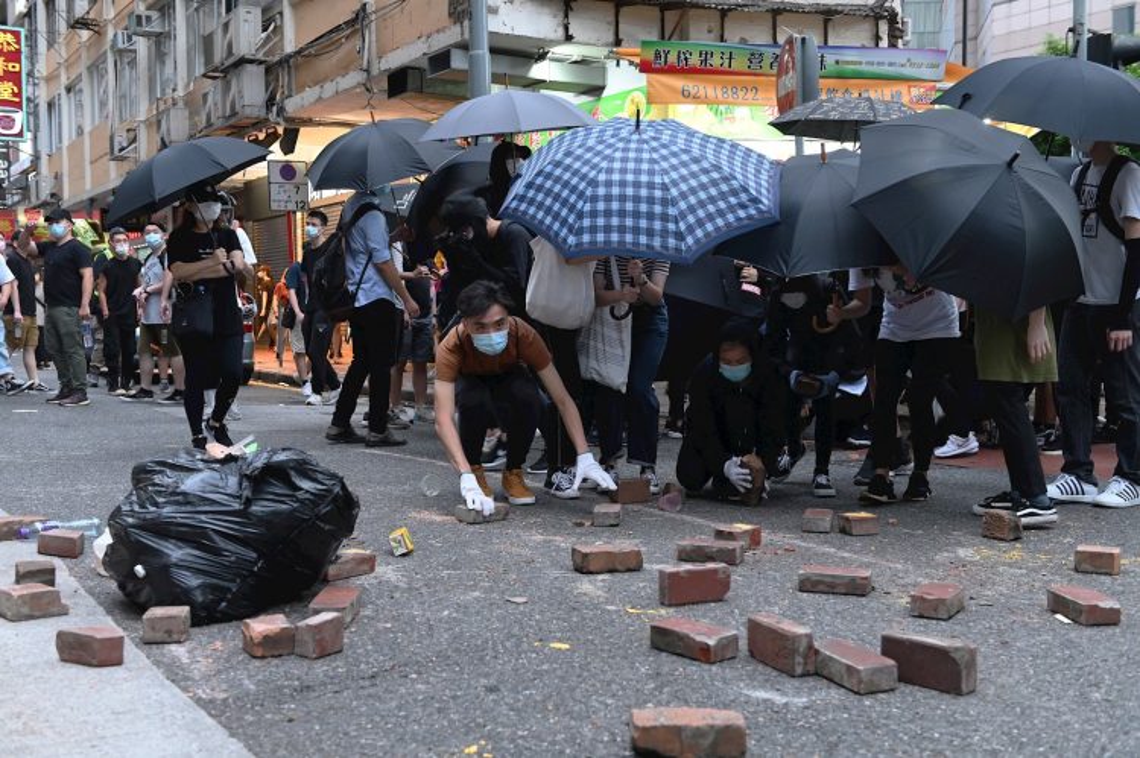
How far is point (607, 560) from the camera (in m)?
4.895
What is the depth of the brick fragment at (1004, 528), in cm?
564.5
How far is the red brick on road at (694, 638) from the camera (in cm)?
377.0
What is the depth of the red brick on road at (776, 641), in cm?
364.4
